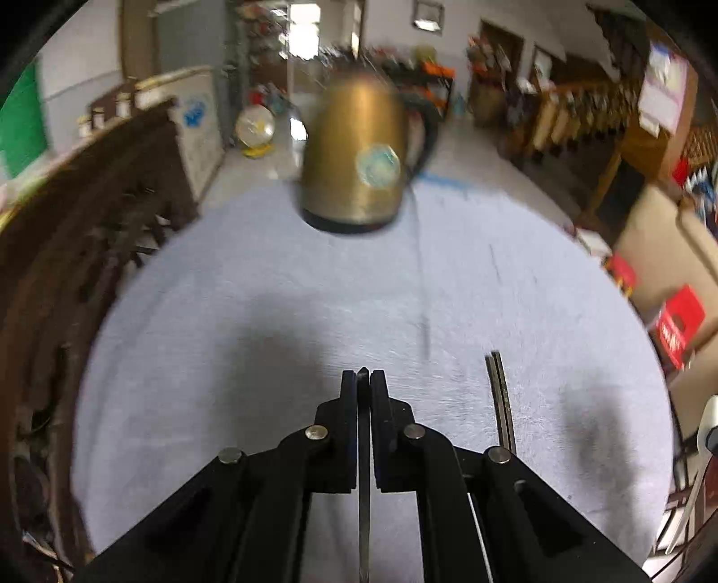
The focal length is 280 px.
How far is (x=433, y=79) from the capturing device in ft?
9.016

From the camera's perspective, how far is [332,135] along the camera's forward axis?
29.4 centimetres

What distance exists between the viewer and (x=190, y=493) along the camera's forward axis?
0.065 meters

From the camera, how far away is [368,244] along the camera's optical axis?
40.3 cm

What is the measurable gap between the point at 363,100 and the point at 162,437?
449 mm

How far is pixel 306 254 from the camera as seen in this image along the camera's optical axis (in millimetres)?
383

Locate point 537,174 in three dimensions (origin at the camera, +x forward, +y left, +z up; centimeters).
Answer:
(220.1, -188.1, 141.5)

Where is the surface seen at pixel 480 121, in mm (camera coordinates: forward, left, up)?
(3582, -2082, 3197)

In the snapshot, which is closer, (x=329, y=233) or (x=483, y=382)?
(x=483, y=382)

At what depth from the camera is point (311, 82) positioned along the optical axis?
11.434 ft

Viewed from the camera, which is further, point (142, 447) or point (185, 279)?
point (185, 279)

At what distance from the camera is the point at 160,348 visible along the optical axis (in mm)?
275

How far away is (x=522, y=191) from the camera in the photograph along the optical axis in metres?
2.079

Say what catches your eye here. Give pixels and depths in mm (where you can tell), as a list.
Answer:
- brass-coloured kettle (359,157): 310 mm
- grey table cloth (269,314): 317 mm
- red stool (678,323)
- thin metal stick (364,493)

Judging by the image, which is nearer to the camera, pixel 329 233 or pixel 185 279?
pixel 185 279

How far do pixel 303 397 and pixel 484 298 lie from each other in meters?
0.271

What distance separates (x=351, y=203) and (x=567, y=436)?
1.362 feet

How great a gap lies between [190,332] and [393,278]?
0.271 meters
